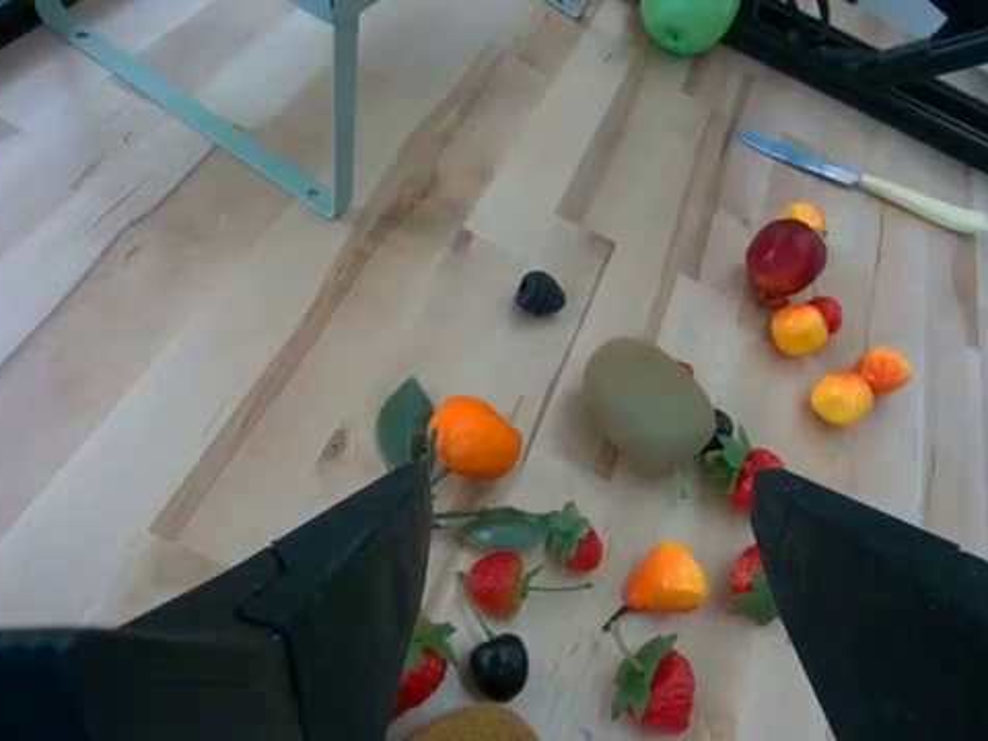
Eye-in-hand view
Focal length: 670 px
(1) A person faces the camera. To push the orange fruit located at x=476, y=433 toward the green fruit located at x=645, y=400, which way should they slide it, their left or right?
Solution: Left.
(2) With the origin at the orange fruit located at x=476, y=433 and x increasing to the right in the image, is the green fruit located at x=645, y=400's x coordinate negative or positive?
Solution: Positive.
